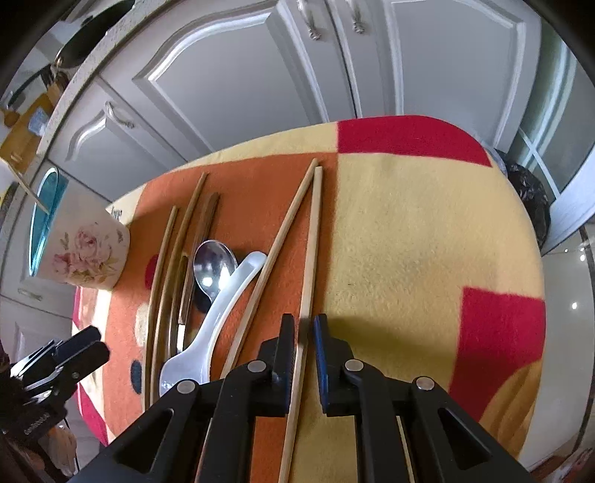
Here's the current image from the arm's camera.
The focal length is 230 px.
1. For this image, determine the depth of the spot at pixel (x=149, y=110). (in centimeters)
33.8 centimeters
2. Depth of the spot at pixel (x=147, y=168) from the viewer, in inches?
20.5 inches
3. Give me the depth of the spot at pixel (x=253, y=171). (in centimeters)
18.5 centimeters
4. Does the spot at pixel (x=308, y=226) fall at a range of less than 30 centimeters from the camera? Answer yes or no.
yes
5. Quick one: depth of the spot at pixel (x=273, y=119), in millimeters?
417 millimeters
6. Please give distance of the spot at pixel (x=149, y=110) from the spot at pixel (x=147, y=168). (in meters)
0.224 meters
